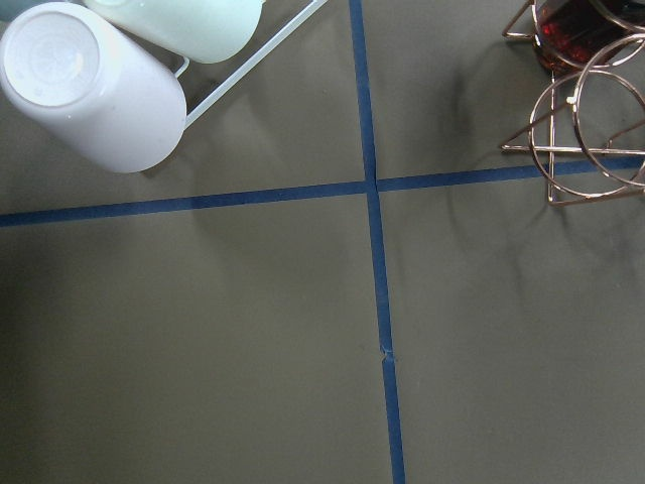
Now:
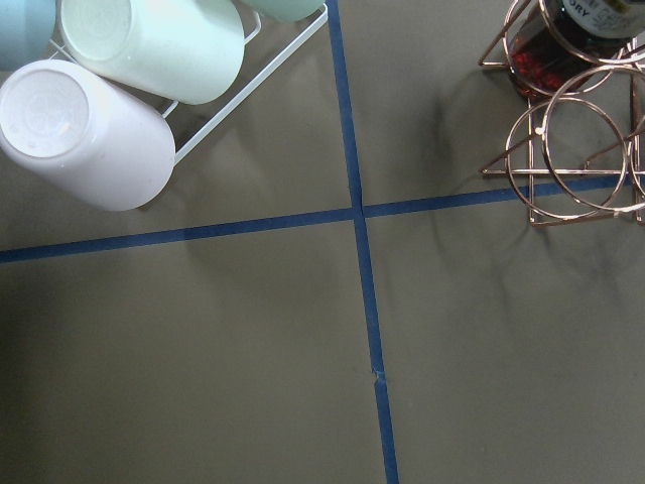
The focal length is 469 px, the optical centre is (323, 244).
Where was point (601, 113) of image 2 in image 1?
[630, 88]
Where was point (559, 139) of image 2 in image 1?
[583, 116]
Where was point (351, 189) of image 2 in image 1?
[365, 161]
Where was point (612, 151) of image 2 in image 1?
[635, 131]
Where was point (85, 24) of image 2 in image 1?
out of view
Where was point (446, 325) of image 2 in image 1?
[458, 304]
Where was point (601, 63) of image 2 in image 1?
[636, 30]
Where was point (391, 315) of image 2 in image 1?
[402, 292]
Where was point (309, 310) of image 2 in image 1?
[318, 284]
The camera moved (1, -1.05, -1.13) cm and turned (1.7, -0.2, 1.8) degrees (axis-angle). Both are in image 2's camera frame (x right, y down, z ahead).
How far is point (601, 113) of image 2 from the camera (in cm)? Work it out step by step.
Match in image 1: (630, 88)
Lens distortion: small
Corrected for the turn = (630, 88) rotated by (-1.7, 0.2, -1.8) degrees = (625, 93)
Disparity in x = 625 − 601 = 24 px
Pixels from centre = 625 − 323 = 302 px
Depth = (focal length × move right − pixels from centre × move ahead) ÷ disparity = (469 × 1 − 302 × (-1.13)) ÷ 24 = (469 − (-341.26)) ÷ 24 = 810.26 ÷ 24 = 33.8 cm
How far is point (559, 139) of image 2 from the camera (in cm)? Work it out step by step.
Match in image 1: (583, 116)
Lens distortion: small
Corrected for the turn = (583, 116) rotated by (-1.7, 0.2, -1.8) degrees = (579, 123)
Disparity in x = 579 − 559 = 20 px
Pixels from centre = 579 − 323 = 256 px
Depth = (focal length × move right − pixels from centre × move ahead) ÷ disparity = (469 × 1 − 256 × (-1.13)) ÷ 20 = (469 − (-289.28)) ÷ 20 = 758.28 ÷ 20 = 37.9 cm
